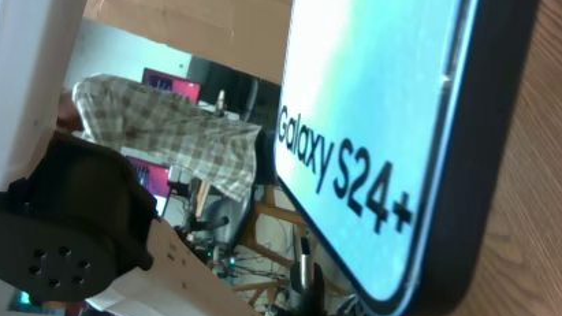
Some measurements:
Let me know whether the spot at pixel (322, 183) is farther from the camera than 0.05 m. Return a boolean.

True

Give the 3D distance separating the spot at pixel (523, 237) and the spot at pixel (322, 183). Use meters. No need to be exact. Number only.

0.36

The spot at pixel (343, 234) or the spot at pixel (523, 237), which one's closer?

spot at pixel (343, 234)

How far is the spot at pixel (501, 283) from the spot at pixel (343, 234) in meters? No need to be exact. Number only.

0.37

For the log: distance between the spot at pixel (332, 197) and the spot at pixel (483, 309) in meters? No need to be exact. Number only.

0.38

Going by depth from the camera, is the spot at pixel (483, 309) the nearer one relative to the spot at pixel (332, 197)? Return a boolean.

False

